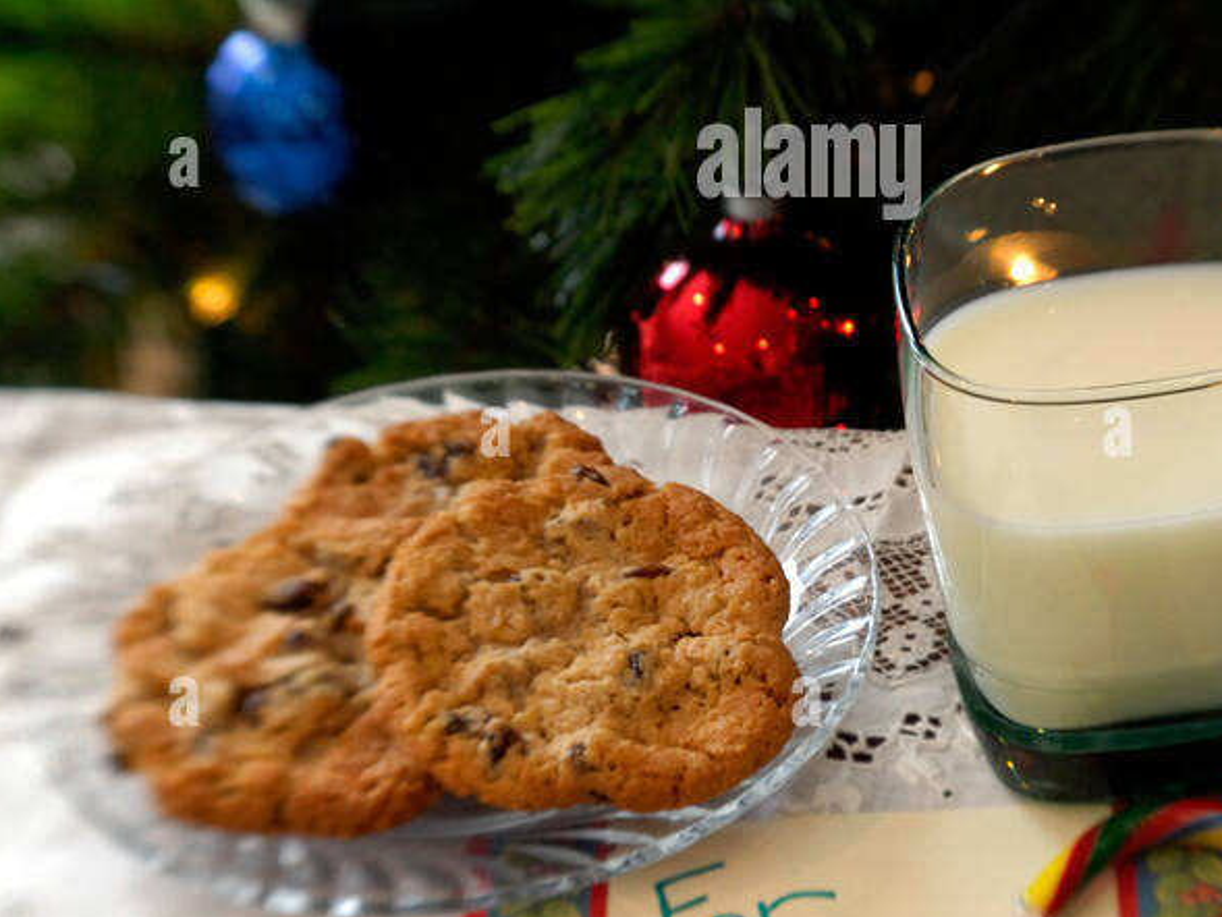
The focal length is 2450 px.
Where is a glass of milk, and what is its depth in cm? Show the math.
Location: (1144, 455)
Opposite edges: (1115, 144), (1167, 791)
Apparent span = √((1167 - 1115)² + (791 - 144)²) = 649 px
True span ≈ 11.5 cm
Depth = focal length × true span / apparent span = 2450 × 11.5 / 649 = 43.4 cm
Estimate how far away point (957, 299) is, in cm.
47.2
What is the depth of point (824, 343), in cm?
53.7
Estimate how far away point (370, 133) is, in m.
0.610
